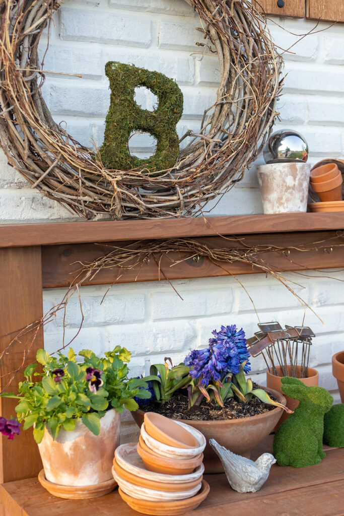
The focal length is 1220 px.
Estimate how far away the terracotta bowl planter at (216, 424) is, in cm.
222.7
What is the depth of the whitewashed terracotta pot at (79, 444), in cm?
217.7
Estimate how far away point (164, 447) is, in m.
2.118
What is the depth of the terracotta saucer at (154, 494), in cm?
211.3
